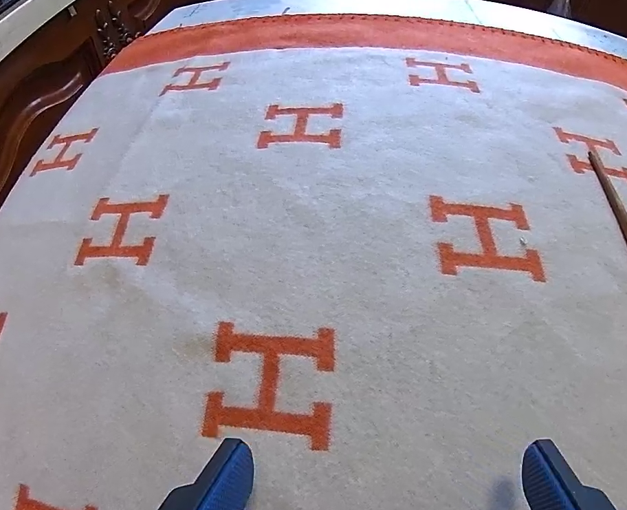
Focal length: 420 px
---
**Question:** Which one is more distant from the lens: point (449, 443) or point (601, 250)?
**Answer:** point (601, 250)

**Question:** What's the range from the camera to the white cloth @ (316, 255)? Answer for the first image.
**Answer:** 17.5 cm

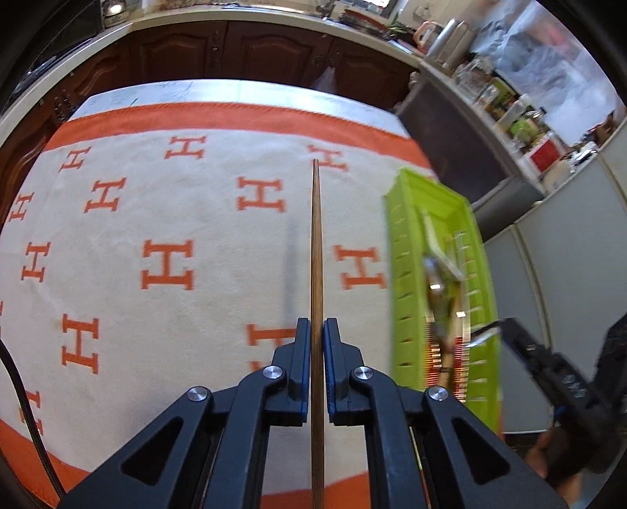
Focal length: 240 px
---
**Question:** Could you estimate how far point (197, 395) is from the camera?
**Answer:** 6.3 cm

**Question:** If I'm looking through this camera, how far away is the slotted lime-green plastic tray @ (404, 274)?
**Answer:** 21.4 cm

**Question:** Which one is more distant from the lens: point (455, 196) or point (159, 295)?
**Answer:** point (455, 196)

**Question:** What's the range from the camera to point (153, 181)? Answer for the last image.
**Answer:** 19.6 cm

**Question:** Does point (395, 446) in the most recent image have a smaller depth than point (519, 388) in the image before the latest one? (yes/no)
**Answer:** yes

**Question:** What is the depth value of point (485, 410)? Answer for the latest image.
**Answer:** 16.5 cm

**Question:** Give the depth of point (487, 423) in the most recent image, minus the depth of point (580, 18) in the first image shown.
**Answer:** -55.6 cm

